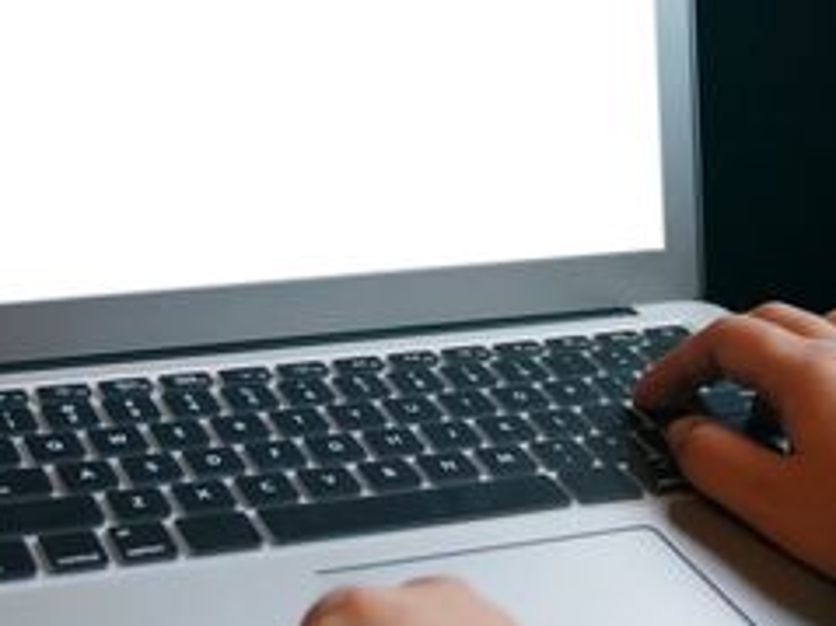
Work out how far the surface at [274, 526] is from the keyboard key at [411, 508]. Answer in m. 0.046 m.
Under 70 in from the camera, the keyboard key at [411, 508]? Yes.
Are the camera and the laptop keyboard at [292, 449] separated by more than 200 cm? No.
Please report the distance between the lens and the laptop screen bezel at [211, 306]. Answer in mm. 949 mm.
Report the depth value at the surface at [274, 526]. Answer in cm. 82.6 cm.
